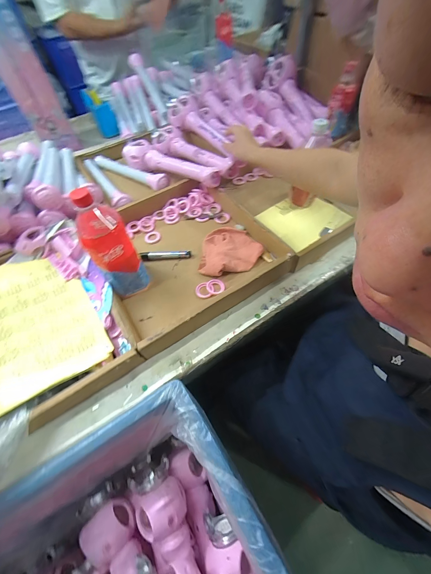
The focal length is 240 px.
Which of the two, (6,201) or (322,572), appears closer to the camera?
(6,201)

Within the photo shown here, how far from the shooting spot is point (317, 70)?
2.537 ft

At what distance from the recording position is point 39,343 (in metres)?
0.408

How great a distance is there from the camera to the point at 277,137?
0.684 meters

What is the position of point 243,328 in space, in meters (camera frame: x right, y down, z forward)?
(0.053, 0.079, 0.453)

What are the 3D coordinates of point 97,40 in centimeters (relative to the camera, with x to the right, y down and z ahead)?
(-48.6, -101.8, 98.8)

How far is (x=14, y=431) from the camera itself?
33.3cm

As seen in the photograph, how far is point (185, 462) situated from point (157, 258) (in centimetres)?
43.4

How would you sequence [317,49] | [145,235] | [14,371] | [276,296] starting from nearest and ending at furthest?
[14,371] → [276,296] → [145,235] → [317,49]

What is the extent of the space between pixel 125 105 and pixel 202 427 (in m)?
1.175

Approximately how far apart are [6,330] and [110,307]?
6.87 inches

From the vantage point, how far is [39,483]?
1.074 feet

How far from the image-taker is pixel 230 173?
62.2 centimetres

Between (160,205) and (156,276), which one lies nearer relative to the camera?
(156,276)

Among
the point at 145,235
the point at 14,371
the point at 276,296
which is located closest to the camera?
the point at 14,371

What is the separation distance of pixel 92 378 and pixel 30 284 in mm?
263

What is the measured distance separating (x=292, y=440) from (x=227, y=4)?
80.48 inches

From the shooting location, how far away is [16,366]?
0.379m

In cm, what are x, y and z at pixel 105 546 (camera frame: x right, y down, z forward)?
(-18.3, 43.2, 39.8)

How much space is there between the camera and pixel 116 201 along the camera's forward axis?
627 millimetres

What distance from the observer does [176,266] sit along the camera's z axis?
54.6 cm

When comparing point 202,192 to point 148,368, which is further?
point 202,192

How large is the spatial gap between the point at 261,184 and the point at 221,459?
0.658 metres
